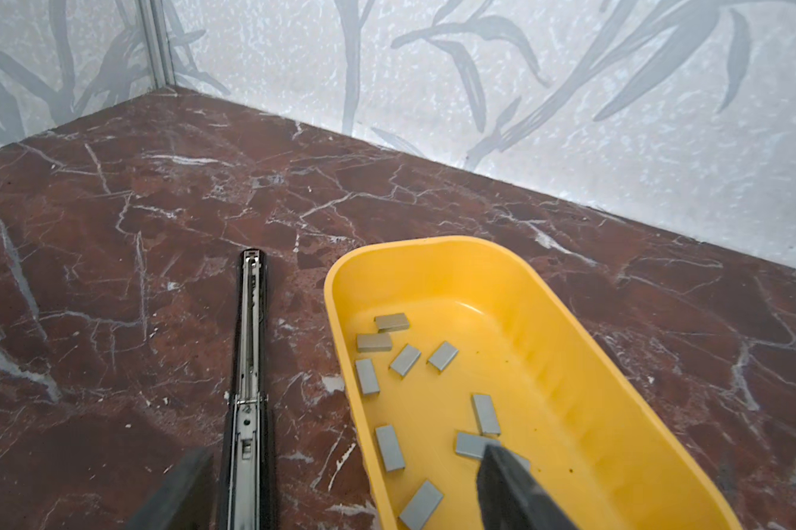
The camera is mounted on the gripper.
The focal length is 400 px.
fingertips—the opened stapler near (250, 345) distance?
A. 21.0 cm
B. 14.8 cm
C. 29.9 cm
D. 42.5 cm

A. 21.0 cm

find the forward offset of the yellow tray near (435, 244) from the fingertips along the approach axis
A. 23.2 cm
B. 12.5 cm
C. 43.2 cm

A. 23.2 cm

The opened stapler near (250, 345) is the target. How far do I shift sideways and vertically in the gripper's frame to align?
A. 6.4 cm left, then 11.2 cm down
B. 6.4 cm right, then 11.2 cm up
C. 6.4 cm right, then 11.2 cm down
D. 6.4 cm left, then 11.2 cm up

A. 6.4 cm left, then 11.2 cm down

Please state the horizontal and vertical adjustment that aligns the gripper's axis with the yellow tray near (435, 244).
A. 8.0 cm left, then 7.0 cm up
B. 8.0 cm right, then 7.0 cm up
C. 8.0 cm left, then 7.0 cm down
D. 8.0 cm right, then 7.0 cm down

D. 8.0 cm right, then 7.0 cm down

